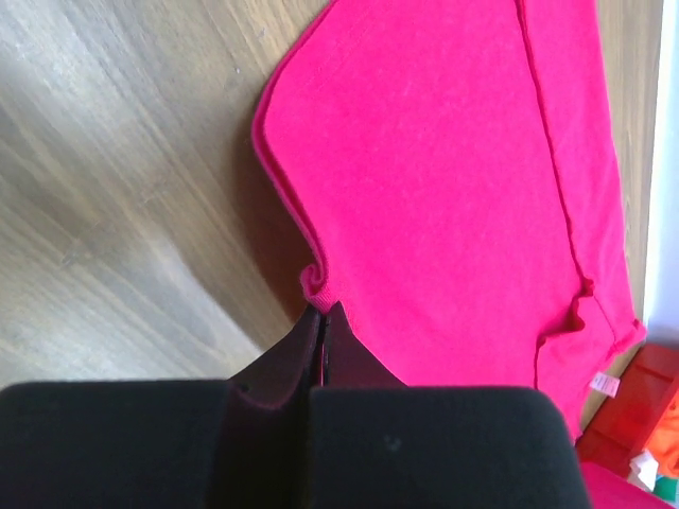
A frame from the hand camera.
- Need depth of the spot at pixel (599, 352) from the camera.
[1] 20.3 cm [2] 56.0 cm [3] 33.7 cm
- 2
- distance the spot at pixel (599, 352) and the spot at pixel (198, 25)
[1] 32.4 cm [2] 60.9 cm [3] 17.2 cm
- 2
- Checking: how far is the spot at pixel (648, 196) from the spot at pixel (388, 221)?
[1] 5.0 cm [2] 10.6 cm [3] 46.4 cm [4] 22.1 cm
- 3
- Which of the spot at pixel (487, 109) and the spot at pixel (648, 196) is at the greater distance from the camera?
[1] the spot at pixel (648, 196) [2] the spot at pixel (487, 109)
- 1
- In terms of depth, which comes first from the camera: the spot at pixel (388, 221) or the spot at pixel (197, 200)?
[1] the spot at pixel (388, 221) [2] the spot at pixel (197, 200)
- 2
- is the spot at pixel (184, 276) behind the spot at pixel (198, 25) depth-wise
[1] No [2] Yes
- 2
